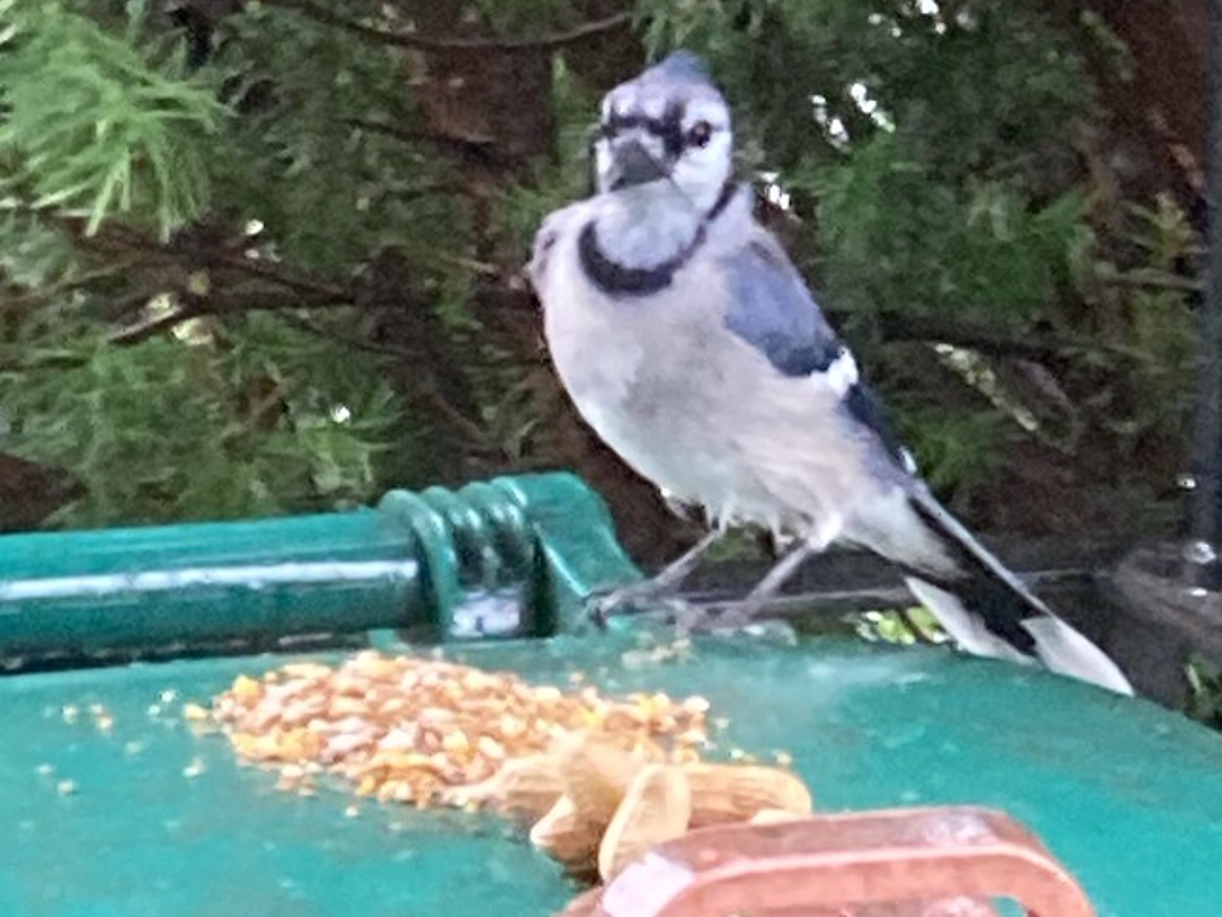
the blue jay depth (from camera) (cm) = 107.8
